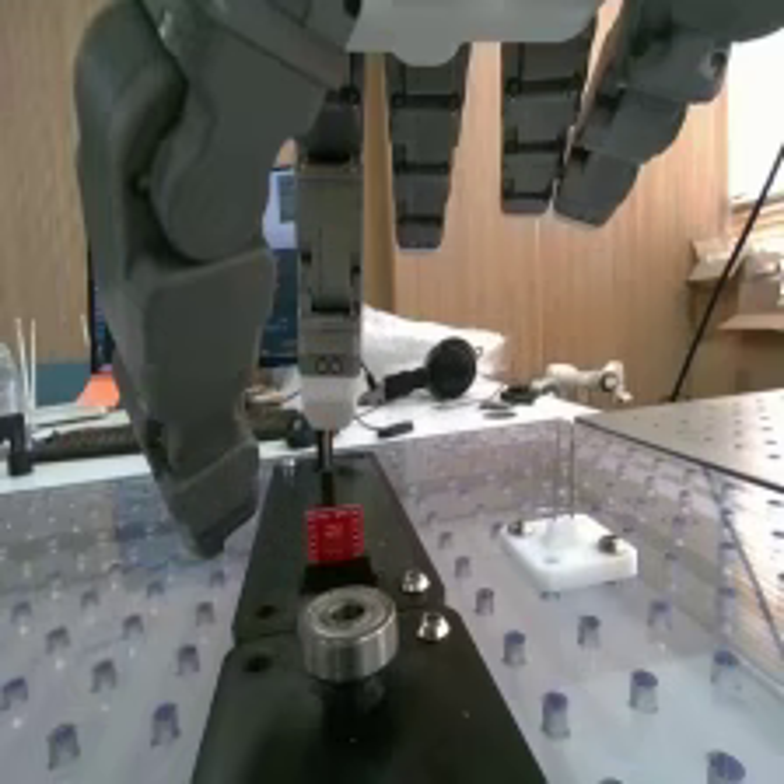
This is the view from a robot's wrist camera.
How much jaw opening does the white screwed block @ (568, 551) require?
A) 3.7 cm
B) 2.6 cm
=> B
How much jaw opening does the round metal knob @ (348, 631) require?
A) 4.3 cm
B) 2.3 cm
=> B
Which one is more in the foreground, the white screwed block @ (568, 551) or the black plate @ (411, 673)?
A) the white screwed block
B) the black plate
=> B
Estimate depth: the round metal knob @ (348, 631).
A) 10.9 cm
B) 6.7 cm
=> A
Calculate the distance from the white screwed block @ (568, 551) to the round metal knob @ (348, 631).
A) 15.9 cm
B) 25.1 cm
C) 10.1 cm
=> C
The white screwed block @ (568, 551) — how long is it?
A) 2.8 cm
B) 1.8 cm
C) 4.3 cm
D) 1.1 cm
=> C
